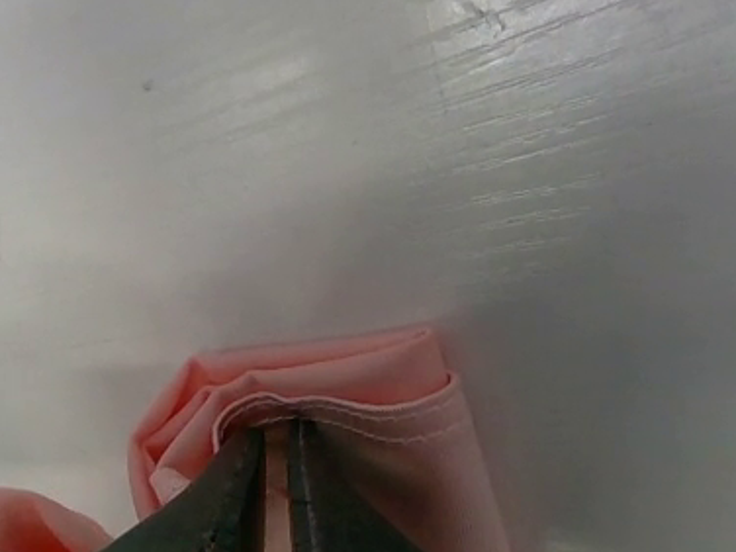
**Relative to my fingertips, how far to the side is the napkin at (x=341, y=406)? Answer in cm. Answer in a sentence.**
The lateral shift required before the jaws line up with the napkin at (x=341, y=406) is 1.2 centimetres right.

